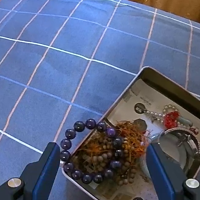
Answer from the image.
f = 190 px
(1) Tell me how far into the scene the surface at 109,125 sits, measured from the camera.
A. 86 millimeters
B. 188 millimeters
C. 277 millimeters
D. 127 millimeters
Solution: C. 277 millimeters
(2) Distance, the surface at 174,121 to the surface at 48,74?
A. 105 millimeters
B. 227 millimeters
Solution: B. 227 millimeters
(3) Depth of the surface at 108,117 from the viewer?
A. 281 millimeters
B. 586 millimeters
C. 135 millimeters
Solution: A. 281 millimeters
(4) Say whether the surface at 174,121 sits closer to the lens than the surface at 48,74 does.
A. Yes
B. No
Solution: A. Yes
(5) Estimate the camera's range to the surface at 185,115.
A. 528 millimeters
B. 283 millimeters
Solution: B. 283 millimeters
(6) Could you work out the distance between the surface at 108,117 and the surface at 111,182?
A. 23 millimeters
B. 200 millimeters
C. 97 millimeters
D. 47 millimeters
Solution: C. 97 millimeters
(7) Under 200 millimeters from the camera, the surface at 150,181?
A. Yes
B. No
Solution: B. No
